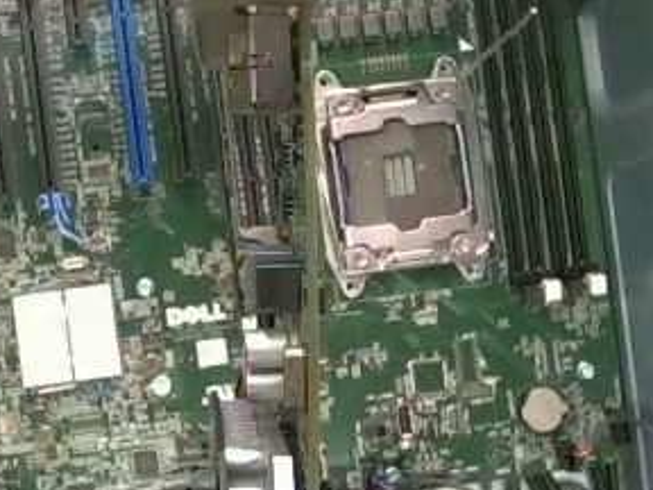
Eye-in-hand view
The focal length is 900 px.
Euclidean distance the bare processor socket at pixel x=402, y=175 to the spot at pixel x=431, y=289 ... 53 mm
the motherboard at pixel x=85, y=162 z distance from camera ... 393 mm
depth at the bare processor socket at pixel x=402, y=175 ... 413 mm
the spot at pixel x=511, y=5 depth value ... 422 mm
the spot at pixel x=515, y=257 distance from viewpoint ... 419 mm
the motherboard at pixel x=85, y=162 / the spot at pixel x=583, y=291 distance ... 231 mm
